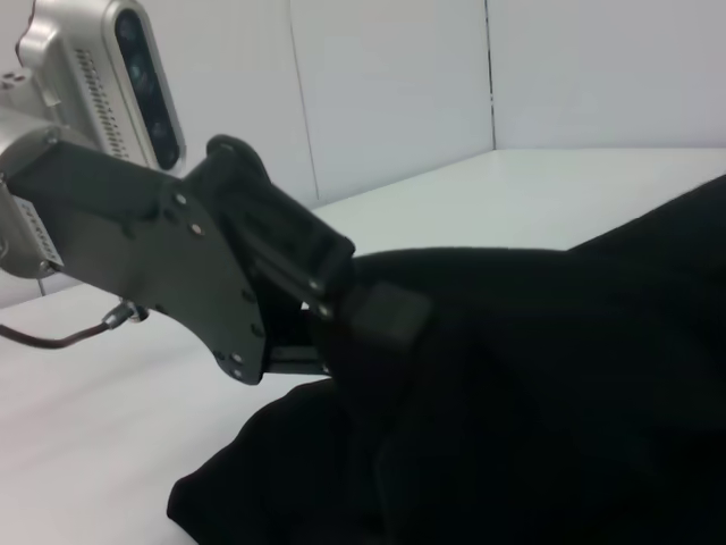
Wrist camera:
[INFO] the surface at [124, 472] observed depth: 368 mm.
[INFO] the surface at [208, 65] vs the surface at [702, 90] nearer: The surface at [208, 65].
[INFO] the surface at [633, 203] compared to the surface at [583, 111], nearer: The surface at [633, 203].
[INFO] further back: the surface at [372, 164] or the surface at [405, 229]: The surface at [372, 164].
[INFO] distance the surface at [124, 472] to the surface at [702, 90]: 902 mm.
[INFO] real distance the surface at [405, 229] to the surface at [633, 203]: 251 mm.
